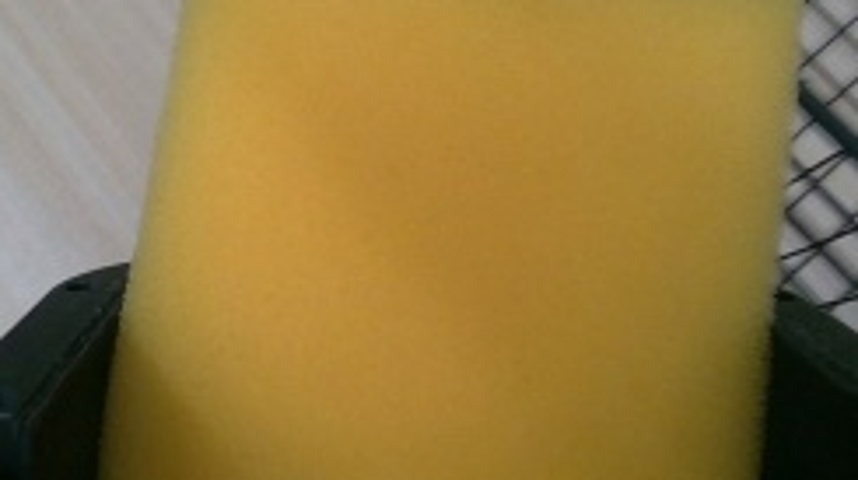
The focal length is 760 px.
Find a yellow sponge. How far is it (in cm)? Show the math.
Position in the image: (429, 453)
Edges: (130, 284), (761, 347)
Size in the image = √((761 - 130)² + (347 - 284)²) = 634 px
Physical size ≈ 6.2 cm
Depth = focal length × physical size / size in the image = 760 × 6.2 / 634 = 7.4 cm
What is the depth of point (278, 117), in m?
0.07
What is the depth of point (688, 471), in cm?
7.1
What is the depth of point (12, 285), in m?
0.20
